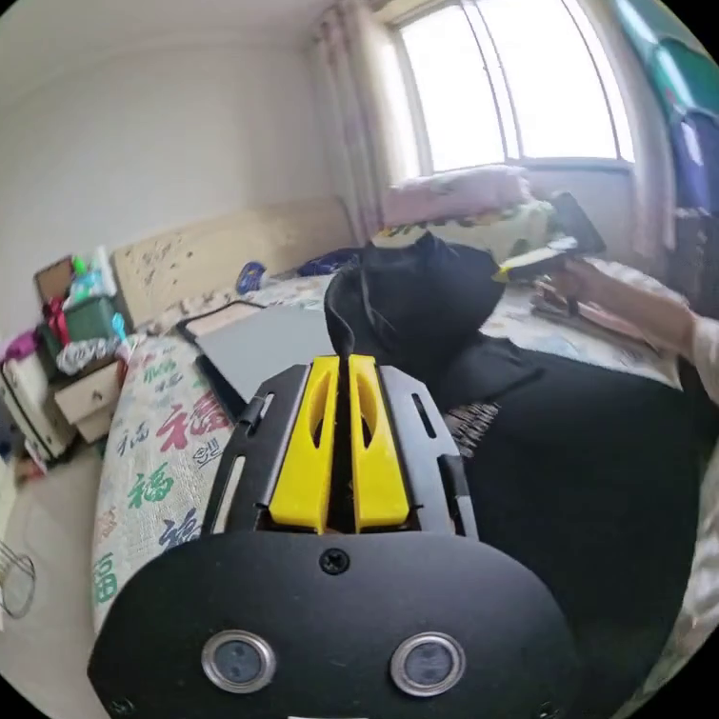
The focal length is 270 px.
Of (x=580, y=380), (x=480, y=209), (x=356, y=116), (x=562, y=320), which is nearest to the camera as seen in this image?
(x=580, y=380)

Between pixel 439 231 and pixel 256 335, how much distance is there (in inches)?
54.87

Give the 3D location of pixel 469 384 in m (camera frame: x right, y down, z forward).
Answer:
(0.279, 0.063, 0.647)

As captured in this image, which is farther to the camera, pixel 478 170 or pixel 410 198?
pixel 410 198

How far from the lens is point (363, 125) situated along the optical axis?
2.373m

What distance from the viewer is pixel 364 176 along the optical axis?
9.063ft

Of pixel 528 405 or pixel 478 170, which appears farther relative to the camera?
pixel 478 170

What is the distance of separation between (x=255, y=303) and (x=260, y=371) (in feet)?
4.229

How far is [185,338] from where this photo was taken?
1.716 m

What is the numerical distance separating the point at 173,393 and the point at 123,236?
2422mm

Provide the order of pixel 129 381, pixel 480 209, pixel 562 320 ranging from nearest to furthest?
pixel 562 320
pixel 129 381
pixel 480 209

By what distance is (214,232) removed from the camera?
8.367 ft

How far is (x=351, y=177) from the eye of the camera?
2932 millimetres

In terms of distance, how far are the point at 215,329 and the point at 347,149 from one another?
277.5 centimetres

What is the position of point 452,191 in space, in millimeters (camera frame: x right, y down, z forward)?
(684, -1182, 1634)

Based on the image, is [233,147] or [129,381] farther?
[233,147]

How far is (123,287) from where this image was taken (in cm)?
203.7

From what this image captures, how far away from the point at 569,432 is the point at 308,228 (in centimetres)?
352.7

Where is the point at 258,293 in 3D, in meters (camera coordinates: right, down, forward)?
(-1.001, -0.652, 2.502)

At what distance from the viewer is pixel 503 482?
1.313 feet

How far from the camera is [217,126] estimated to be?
216.7cm

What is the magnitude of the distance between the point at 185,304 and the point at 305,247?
1703 mm

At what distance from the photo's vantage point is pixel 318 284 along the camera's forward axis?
91.42 inches
